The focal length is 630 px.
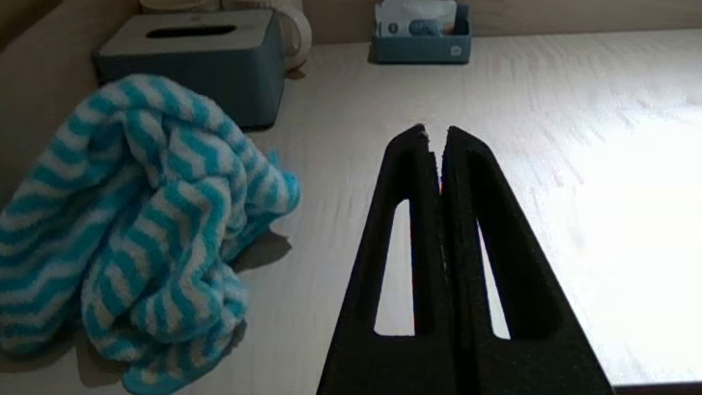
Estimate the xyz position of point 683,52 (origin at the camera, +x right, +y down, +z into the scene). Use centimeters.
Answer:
(39.1, -17.0, 70.7)

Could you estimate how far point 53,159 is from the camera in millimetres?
361

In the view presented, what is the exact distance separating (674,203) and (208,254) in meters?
0.36

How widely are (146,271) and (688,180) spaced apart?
17.11 inches

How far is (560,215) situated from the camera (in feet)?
1.60

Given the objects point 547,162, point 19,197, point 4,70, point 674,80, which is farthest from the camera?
point 674,80

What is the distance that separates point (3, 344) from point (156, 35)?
0.33 m

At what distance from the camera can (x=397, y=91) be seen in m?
0.68

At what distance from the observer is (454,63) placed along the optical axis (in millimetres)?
719

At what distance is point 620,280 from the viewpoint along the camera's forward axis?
0.43 metres

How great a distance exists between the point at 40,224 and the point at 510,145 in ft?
1.29

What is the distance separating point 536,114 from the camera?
61.6 cm

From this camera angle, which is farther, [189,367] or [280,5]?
[280,5]

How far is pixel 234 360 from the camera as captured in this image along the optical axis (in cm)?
40.1

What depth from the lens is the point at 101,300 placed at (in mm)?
373

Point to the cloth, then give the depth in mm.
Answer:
(147, 223), 382 mm

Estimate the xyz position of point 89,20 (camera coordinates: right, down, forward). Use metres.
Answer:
(-0.237, -0.162, 0.574)

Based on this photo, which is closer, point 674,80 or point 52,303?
point 52,303
